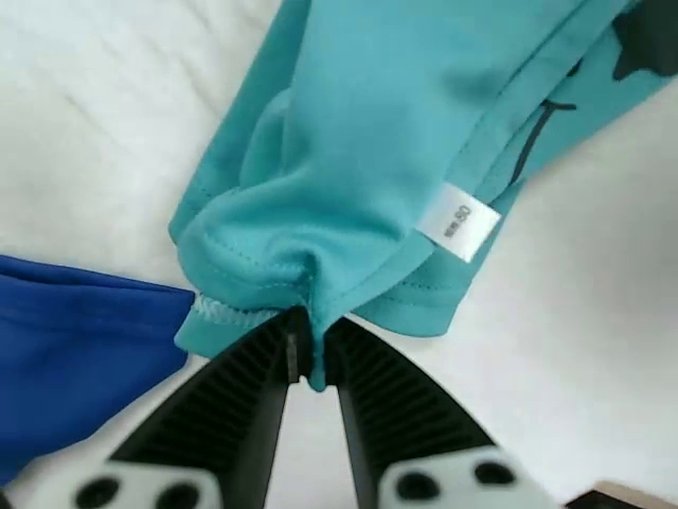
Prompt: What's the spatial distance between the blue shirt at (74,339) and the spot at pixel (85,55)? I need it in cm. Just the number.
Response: 9.8

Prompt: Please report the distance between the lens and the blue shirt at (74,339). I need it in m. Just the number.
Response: 0.174

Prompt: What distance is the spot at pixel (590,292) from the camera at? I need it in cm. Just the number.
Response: 16.0

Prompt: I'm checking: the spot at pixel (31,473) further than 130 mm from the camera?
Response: Yep.

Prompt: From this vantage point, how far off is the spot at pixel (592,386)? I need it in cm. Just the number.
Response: 16.9

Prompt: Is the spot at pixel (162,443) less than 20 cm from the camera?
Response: Yep.

